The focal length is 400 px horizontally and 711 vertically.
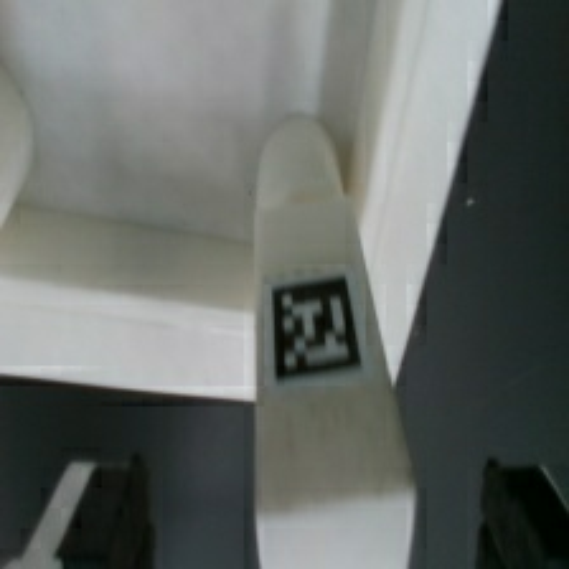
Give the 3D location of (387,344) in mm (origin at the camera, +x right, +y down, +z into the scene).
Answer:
(39, 14, 158)

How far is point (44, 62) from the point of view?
13.5 cm

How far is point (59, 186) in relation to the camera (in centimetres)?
15.2

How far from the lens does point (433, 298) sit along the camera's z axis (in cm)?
19.0

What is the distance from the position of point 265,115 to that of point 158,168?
0.042m

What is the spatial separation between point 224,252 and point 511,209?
12.3cm

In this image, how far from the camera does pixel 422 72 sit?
0.117m

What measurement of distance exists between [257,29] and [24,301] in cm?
9.7

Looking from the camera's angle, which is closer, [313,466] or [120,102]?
[313,466]

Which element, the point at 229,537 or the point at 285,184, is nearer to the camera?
the point at 285,184

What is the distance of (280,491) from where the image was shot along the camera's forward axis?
0.264 feet

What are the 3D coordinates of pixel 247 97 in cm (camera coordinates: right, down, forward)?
(-1.5, -3.7, 14.3)

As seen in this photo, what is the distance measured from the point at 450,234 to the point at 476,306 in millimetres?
31

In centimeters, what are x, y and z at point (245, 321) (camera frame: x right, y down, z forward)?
(-1.6, 0.9, 14.9)

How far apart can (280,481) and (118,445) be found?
0.532 feet

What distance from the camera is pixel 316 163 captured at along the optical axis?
0.135 metres

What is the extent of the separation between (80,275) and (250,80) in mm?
71

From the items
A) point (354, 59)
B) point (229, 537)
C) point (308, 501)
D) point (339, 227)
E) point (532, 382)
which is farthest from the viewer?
point (229, 537)

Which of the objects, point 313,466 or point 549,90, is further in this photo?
point 549,90

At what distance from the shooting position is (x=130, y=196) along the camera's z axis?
0.155 meters

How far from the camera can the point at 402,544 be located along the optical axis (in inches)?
3.34

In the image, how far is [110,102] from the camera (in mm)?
141

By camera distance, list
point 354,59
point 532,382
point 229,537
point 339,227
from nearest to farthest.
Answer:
1. point 339,227
2. point 354,59
3. point 532,382
4. point 229,537
